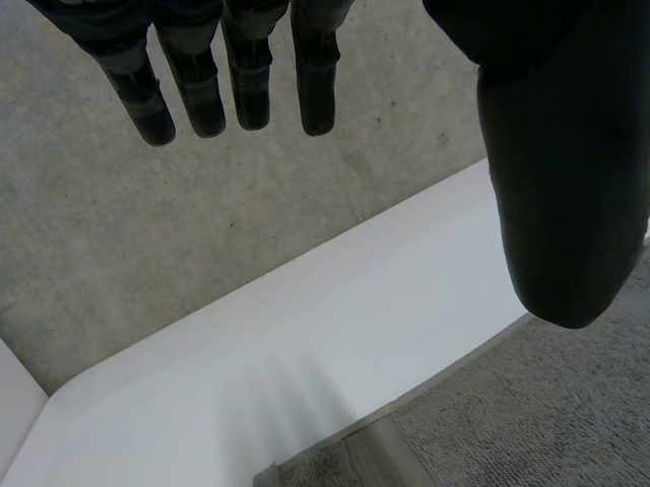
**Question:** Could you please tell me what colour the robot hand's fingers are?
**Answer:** Black

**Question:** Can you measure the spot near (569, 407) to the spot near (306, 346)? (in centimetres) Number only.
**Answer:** 24.8

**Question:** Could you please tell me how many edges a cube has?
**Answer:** 12 edges

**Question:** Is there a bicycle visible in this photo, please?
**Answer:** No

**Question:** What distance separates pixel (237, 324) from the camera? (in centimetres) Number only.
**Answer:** 53.6

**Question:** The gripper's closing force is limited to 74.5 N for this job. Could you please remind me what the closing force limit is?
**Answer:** The closing force limit is 74.5 N.

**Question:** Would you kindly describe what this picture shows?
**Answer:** A robotic hand hangs over a smooth pale surface, with a mottled concrete-like area on one side and a rough, textured grey area on the other.

